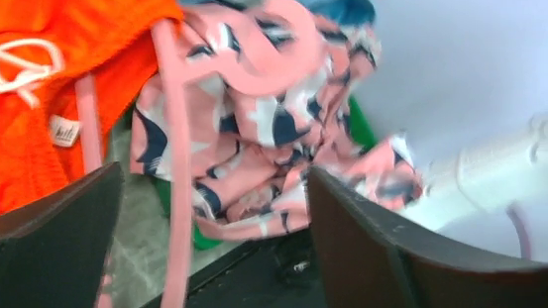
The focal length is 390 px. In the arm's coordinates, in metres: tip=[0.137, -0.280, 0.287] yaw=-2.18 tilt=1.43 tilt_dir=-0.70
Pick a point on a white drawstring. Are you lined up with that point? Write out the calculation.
White drawstring: pixel (27, 80)
Going straight down, the gripper lands at: (60, 272)
Gap right in the image ≈ -0.074 m
Gap up in the image ≈ 0.147 m
Image right, in the arm's axes = (cos(yaw), sin(yaw)) = (cos(-2.18), sin(-2.18)) = (-0.572, -0.820)
Image up, in the arm's axes = (-sin(yaw), cos(yaw)) = (0.820, -0.572)
Move = gap right × image right + gap up × image up = -0.074 × (-0.572, -0.820) + 0.147 × (0.820, -0.572) = (0.163, -0.023) m
New position = tip + move = (0.137, -0.280) + (0.163, -0.023) = (0.300, -0.303) m
Distance to move = √(0.163² + (-0.023)²) = 0.165 m
Lined up (within 0.02 m)? 0.165 ≥ 0.02, so no
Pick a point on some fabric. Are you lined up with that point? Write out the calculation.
Fabric: pixel (43, 16)
Going straight down, the gripper lands at: (60, 272)
Gap right in the image ≈ -0.079 m
Gap up in the image ≈ 0.230 m
Image right, in the arm's axes = (cos(yaw), sin(yaw)) = (cos(-2.18), sin(-2.18)) = (-0.572, -0.820)
Image up, in the arm's axes = (-sin(yaw), cos(yaw)) = (0.820, -0.572)
Move = gap right × image right + gap up × image up = -0.079 × (-0.572, -0.820) + 0.230 × (0.820, -0.572) = (0.234, -0.067) m
New position = tip + move = (0.137, -0.280) + (0.234, -0.067) = (0.371, -0.347) m
Distance to move = √(0.234² + (-0.067)²) = 0.243 m
Lined up (within 0.02 m)? 0.243 ≥ 0.02, so no
